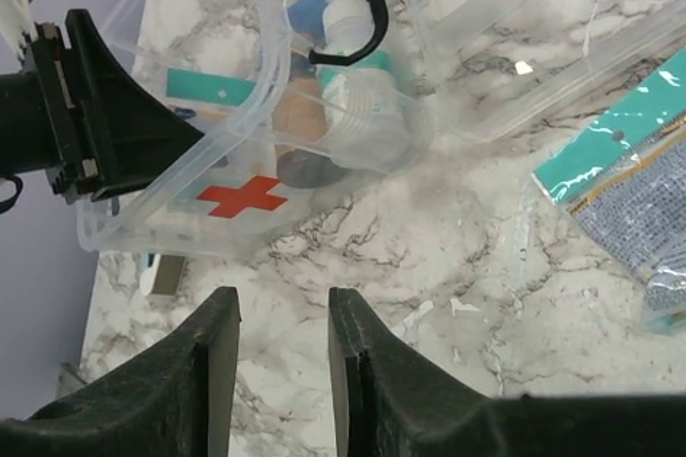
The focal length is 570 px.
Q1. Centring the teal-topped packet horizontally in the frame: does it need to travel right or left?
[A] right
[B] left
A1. B

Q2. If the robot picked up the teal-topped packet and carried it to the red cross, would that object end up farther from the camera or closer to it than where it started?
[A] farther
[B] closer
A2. A

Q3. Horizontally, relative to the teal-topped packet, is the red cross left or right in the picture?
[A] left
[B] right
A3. A

